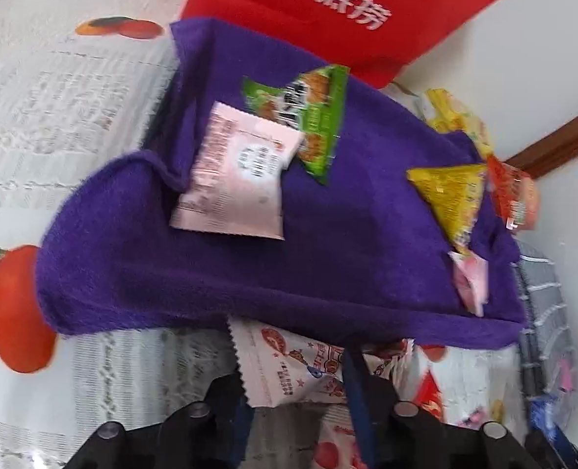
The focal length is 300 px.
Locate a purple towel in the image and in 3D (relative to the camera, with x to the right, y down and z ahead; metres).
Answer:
[330,250], at (0.024, 0.009, 0.175)

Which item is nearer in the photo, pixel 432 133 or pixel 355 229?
pixel 355 229

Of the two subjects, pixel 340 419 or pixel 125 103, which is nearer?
pixel 340 419

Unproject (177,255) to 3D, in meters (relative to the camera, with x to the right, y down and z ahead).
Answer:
(-0.048, 0.008, 0.124)

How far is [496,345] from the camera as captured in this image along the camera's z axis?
0.737 feet

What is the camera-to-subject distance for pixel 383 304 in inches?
7.03

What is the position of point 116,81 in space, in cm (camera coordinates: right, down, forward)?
(-11.5, -10.7, 15.9)

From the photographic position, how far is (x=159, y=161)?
11.0cm

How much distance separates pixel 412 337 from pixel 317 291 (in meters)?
0.059

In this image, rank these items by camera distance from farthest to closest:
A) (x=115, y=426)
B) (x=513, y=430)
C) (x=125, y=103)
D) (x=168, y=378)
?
(x=513, y=430)
(x=125, y=103)
(x=168, y=378)
(x=115, y=426)

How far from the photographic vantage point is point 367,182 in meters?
0.224

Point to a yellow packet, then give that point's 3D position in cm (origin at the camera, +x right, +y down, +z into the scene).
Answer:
[453, 191], at (13.9, -4.1, 23.1)

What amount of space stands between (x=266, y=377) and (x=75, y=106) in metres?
0.182

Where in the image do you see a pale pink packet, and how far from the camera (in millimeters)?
[237,181], 145 millimeters

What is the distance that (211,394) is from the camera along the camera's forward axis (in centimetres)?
8.3

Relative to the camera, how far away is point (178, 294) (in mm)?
93

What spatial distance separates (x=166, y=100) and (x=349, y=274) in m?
0.140

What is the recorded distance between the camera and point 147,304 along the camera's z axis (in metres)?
0.089

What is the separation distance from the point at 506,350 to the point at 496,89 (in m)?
0.430

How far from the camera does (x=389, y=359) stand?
0.136m

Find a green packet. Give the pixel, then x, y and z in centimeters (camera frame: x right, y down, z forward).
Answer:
[305, 117], at (0.9, -6.8, 16.5)
